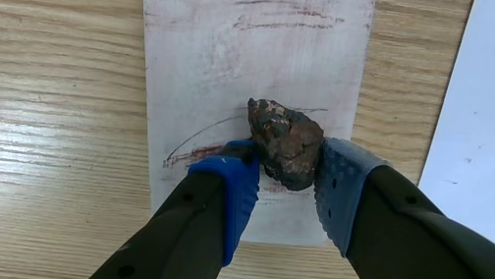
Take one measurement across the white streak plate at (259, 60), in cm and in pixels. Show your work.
True size: about 6.6 cm
Edge pixels: (145, 61), (363, 61)
Size in the image = 363 - 145 = 218 px
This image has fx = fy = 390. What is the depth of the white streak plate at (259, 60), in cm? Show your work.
Depth = focal length * true size / size in the image = 390 * 6.6 / 218 = 11.8 cm
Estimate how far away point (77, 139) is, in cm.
13.0
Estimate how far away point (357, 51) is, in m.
0.12
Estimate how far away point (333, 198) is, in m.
0.13
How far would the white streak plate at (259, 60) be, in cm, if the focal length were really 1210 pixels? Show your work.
Depth = focal length * true size / size in the image = 1210 * 6.6 / 218 = 36.6 cm
